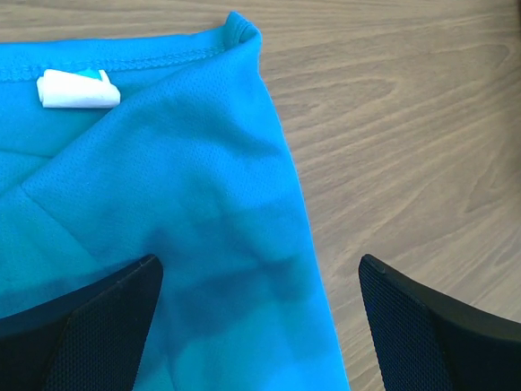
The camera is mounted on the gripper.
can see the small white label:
Yes
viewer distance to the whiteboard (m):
Not in view
